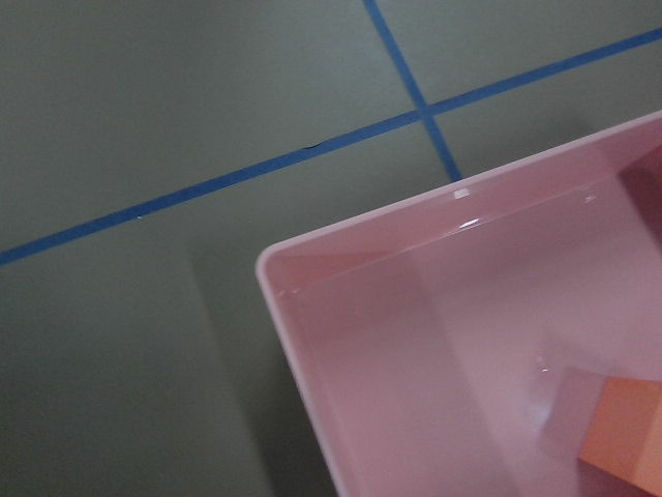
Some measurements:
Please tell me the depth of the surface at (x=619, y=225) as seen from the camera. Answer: The surface at (x=619, y=225) sits 37.2 cm from the camera.
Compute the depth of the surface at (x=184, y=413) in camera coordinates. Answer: Measured from the camera, the surface at (x=184, y=413) is 34.2 cm away.
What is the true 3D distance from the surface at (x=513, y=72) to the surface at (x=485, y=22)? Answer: The Euclidean distance from the surface at (x=513, y=72) to the surface at (x=485, y=22) measures 5.3 cm.
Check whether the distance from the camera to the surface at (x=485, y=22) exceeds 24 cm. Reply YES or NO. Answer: YES
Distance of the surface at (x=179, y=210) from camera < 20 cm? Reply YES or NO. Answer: NO
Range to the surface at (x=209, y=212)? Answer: In this image, the depth of the surface at (x=209, y=212) is roughly 37.5 cm.
